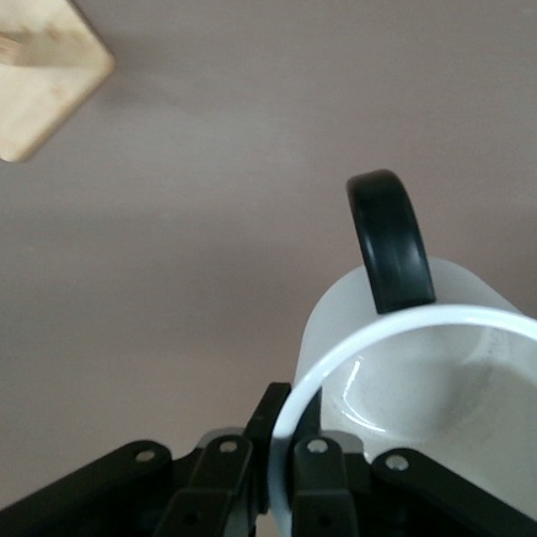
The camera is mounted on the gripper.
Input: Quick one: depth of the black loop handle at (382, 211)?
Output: 11.5 centimeters
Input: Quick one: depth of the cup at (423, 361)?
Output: 19.5 centimeters
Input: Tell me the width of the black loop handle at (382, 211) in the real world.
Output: 1.4 centimeters
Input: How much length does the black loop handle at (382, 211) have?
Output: 3.4 centimeters
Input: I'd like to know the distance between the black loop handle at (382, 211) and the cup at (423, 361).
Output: 10.2 centimeters
